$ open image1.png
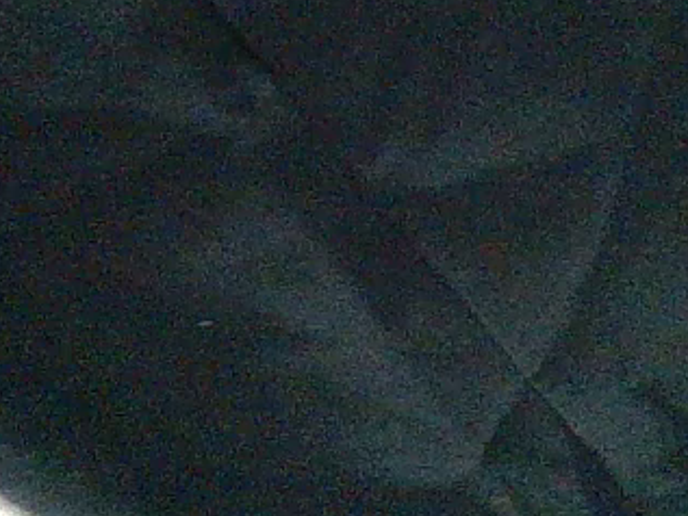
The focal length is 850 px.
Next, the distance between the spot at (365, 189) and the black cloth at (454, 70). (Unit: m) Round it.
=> 0.04 meters
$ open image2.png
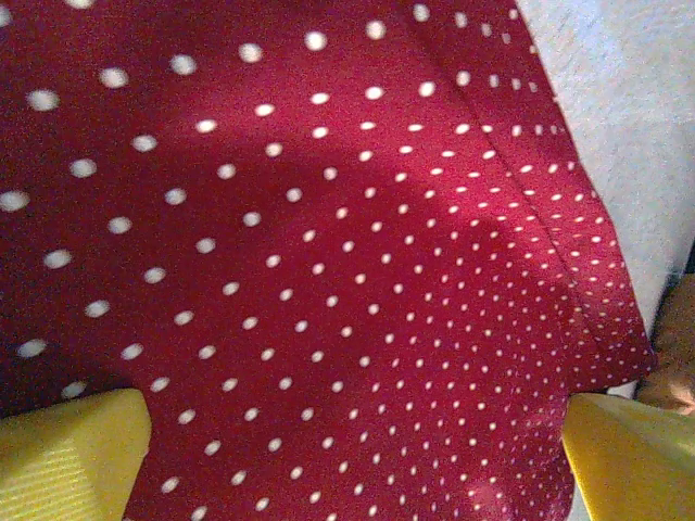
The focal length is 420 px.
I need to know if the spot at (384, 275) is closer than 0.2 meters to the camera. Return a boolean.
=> true
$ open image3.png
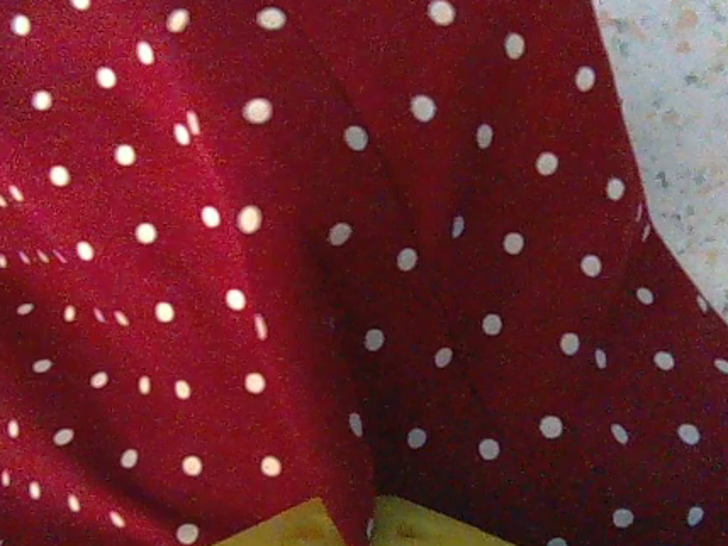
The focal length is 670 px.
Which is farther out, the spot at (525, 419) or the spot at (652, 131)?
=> the spot at (652, 131)
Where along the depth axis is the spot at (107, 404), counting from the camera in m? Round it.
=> 0.11 meters
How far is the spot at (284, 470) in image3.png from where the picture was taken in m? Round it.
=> 0.10 meters
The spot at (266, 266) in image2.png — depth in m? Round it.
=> 0.11 meters
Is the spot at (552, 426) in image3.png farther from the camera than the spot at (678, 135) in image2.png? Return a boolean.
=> false
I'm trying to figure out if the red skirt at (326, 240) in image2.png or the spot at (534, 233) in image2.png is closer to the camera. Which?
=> the red skirt at (326, 240) in image2.png
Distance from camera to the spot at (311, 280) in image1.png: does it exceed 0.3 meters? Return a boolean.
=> false
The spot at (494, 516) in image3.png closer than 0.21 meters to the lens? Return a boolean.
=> true
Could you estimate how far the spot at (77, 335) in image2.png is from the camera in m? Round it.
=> 0.09 meters
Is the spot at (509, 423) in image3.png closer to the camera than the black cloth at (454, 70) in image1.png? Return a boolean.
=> true
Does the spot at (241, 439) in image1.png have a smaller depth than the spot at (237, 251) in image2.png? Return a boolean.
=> false
